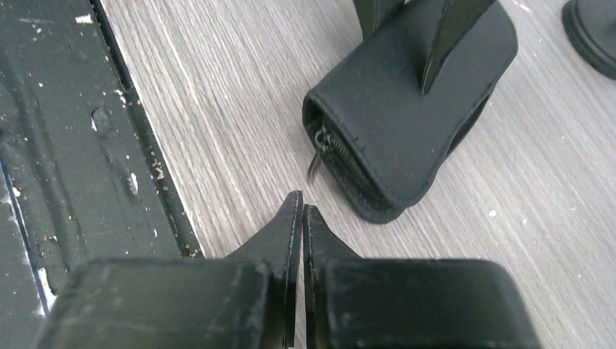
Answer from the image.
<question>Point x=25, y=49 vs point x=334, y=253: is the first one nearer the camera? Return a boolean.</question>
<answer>False</answer>
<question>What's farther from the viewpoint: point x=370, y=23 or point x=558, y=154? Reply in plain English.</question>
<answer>The farther one is point x=558, y=154.</answer>
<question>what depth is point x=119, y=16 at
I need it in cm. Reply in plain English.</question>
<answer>19.3 centimetres or so.</answer>
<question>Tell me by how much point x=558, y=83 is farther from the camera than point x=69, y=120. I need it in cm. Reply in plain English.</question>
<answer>Depth difference is 13.3 centimetres.</answer>
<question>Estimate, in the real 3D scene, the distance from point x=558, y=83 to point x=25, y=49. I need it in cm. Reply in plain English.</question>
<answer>Approximately 41.4 centimetres.</answer>
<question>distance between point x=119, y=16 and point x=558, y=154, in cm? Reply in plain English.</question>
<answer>They're about 34.9 centimetres apart.</answer>
